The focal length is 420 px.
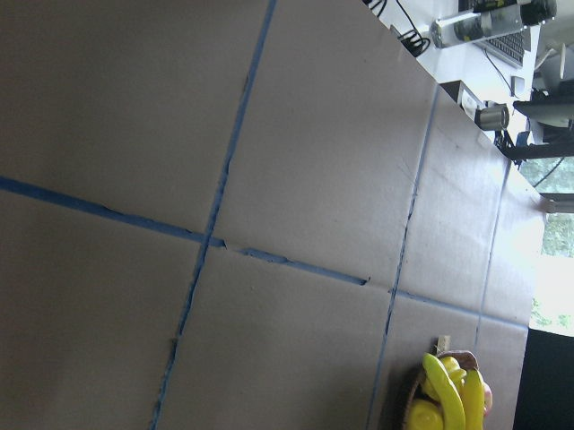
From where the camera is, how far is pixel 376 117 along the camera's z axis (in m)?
0.645

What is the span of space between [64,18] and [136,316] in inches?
10.43

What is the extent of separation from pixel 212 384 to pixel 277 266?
154 mm

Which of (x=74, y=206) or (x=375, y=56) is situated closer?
(x=74, y=206)

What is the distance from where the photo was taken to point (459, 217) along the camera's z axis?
87.2 centimetres

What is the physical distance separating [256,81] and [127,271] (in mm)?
253

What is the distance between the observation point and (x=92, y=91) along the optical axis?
1.167ft

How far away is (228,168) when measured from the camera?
1.501ft

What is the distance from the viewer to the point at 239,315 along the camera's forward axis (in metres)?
0.478

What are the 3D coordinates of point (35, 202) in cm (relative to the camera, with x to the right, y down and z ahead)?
(-20.0, -1.2, 33.0)

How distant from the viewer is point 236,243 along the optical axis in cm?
47.1

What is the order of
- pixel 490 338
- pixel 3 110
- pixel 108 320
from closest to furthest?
pixel 3 110 < pixel 108 320 < pixel 490 338

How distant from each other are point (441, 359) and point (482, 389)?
8.4cm

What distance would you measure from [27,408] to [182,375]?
0.141m

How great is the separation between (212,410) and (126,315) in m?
0.157

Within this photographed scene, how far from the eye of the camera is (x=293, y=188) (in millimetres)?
529

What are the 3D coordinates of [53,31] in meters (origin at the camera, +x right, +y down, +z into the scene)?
(-0.188, -0.149, 0.333)

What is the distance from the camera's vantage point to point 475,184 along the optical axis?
36.26 inches

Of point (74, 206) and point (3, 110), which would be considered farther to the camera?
point (74, 206)

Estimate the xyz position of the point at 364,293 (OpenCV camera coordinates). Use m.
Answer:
(0.120, 0.118, 0.648)

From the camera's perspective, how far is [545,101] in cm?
94.0

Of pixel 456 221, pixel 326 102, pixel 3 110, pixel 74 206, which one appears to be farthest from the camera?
pixel 456 221

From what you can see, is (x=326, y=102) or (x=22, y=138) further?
(x=326, y=102)
